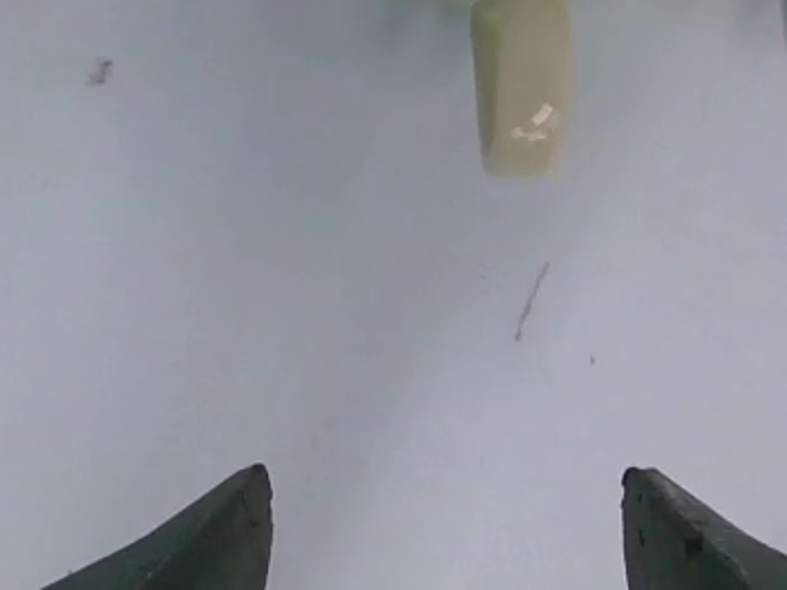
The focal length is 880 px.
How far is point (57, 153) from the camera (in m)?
0.244
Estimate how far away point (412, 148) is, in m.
0.253
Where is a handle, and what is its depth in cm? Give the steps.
Pixel: (519, 18)
Opposite edges: (477, 78), (571, 78)
Size in the image = 571 − 477 = 94 px
Physical size ≈ 2.2 cm
Depth = focal length × physical size ÷ size in the image = 880 × 2.2 ÷ 94 = 20.6 cm
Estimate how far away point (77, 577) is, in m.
0.099
